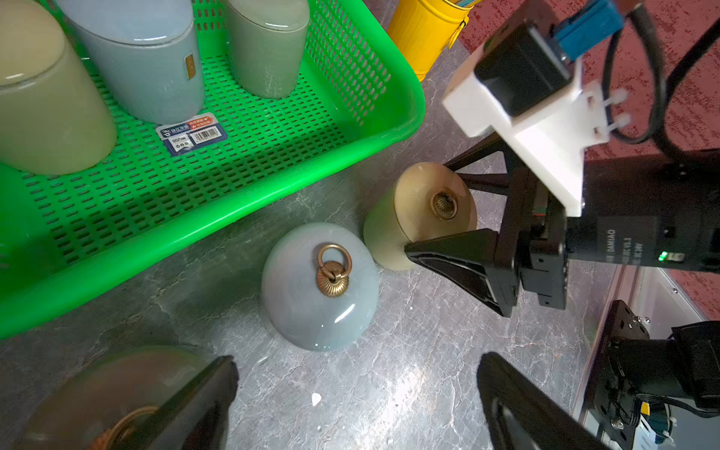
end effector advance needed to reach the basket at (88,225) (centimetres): 11.4
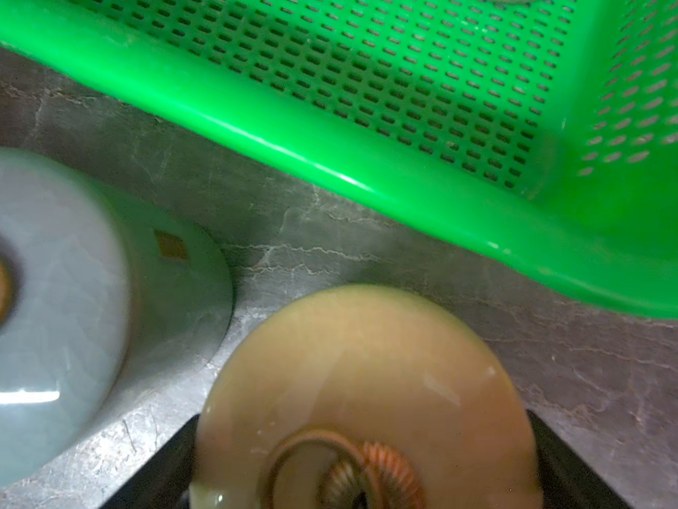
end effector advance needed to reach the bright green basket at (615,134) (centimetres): 9.1
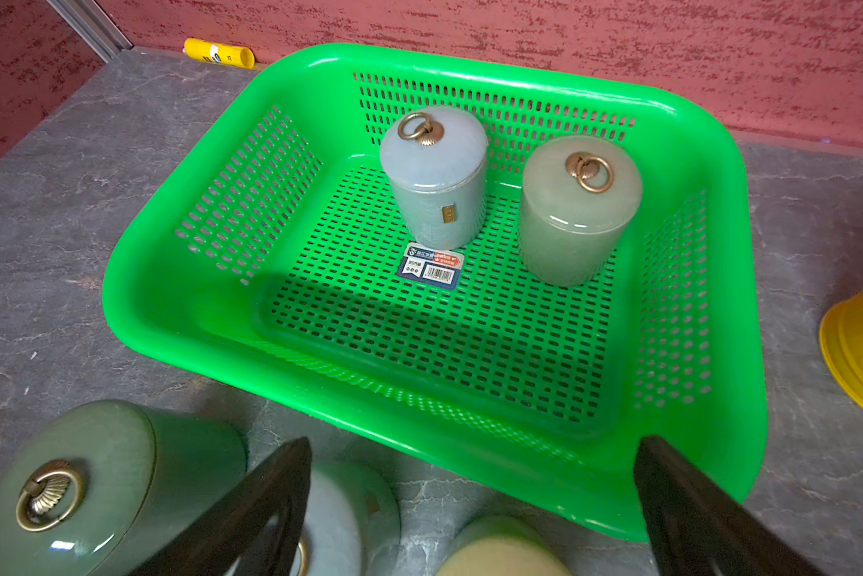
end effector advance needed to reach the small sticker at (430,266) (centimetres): 21.0
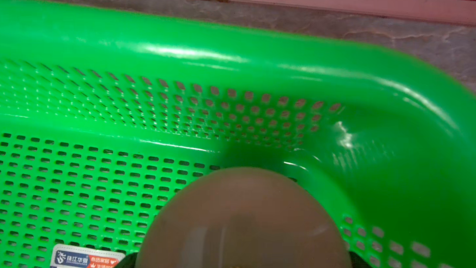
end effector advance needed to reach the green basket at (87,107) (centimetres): 6.7
